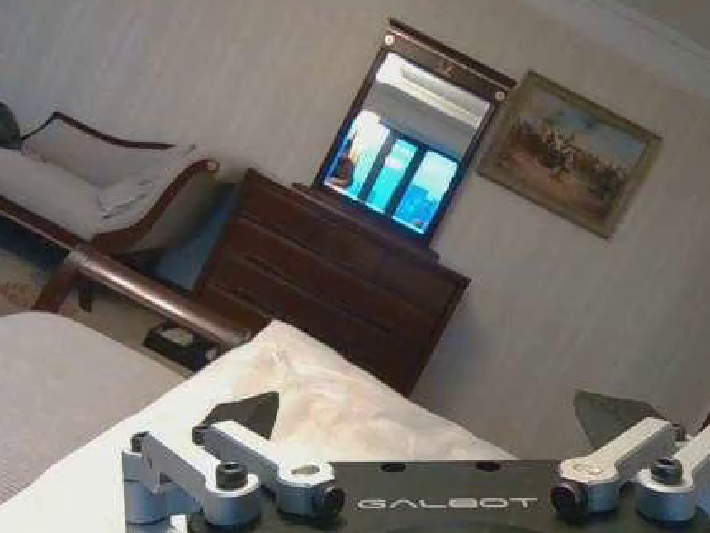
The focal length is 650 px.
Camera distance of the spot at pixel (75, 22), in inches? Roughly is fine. Approximately 136in.
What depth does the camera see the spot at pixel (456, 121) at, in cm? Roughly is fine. Approximately 333cm.
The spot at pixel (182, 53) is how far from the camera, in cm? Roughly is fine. Approximately 343cm.
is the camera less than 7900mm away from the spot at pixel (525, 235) Yes.
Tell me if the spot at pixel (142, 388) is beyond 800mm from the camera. Yes.
